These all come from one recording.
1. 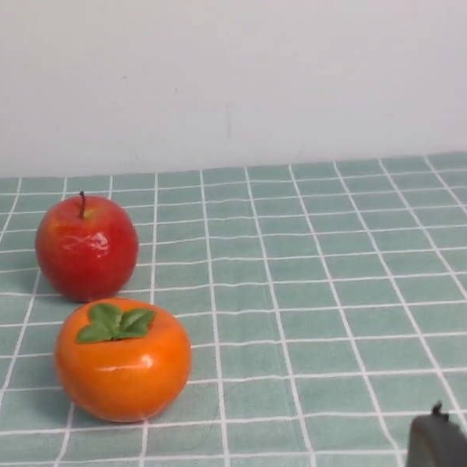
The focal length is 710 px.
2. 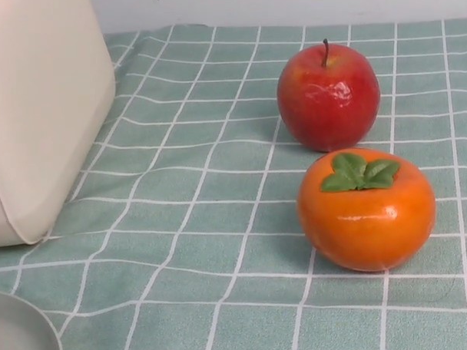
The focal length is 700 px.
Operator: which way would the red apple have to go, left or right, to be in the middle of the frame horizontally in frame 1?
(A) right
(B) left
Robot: A
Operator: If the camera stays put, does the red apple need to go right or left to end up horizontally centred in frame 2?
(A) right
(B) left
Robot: B
